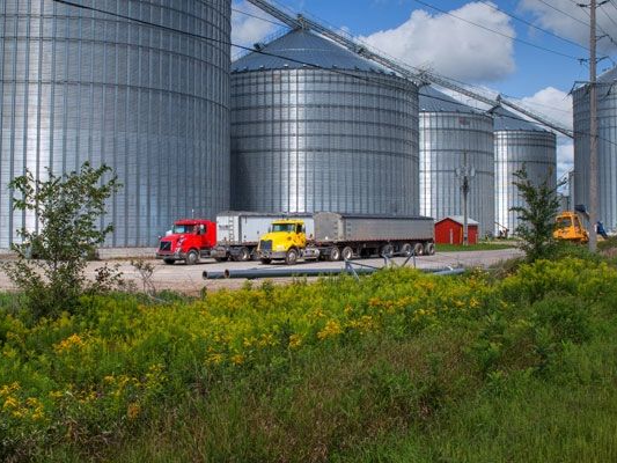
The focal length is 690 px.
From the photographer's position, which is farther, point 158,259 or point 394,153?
point 394,153

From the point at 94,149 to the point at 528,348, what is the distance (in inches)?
1811

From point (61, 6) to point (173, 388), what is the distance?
49.6 meters

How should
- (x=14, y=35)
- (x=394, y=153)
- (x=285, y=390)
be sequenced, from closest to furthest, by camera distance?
(x=285, y=390)
(x=14, y=35)
(x=394, y=153)

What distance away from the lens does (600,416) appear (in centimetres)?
681

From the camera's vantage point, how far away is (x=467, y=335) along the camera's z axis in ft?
31.9

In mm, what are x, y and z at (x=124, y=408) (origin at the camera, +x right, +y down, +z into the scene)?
(-1670, 1602, 6309)

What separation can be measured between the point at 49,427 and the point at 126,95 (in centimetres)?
4934

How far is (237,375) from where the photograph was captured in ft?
24.1

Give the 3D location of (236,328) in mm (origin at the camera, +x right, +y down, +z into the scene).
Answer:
(-991, 1335, 9580)

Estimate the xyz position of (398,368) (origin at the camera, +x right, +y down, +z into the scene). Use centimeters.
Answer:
(99, 151, 759)

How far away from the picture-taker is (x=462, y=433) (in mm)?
6314

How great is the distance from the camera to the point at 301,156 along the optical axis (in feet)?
228

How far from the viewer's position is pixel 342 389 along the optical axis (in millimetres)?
6660

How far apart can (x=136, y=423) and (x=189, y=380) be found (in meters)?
1.19

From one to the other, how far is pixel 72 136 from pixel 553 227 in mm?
38505

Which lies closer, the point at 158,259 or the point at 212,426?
the point at 212,426

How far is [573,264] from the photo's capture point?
18312mm

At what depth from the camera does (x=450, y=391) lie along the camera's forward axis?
748 cm

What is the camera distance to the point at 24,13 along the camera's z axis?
5058 cm

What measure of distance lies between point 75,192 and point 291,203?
2218 inches

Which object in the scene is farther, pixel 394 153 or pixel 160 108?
pixel 394 153

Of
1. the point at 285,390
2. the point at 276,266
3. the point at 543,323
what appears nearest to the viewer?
the point at 285,390
